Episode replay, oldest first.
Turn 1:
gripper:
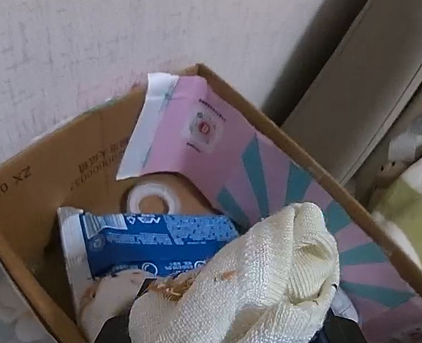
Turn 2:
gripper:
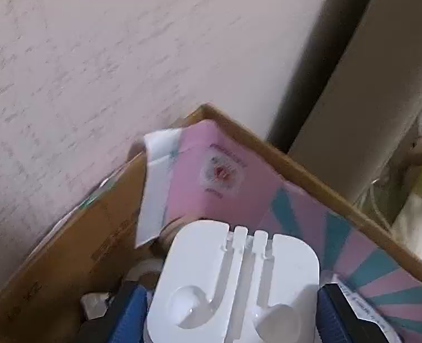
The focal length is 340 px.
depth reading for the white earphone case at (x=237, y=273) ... 11.3 cm.
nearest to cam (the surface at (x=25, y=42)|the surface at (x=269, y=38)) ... The surface at (x=25, y=42).
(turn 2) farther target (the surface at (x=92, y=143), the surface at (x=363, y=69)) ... The surface at (x=363, y=69).
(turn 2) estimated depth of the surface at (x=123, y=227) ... 20.2 cm.
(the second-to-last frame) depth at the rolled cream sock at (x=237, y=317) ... 8.0 cm.
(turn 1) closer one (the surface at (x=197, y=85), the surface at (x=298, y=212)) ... The surface at (x=298, y=212).
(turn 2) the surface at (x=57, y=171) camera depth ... 15.6 cm.
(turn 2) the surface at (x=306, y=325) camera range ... 10.1 cm.
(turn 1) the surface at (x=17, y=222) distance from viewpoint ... 18.7 cm.
